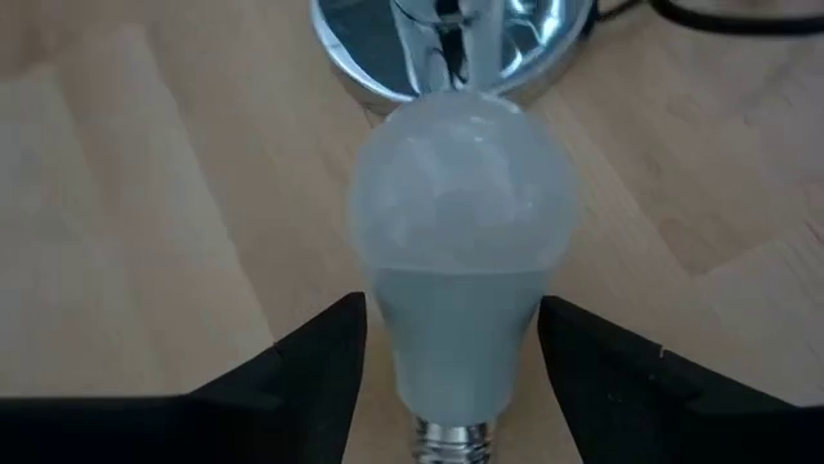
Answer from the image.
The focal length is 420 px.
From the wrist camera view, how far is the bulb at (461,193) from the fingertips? ~31 millimeters.
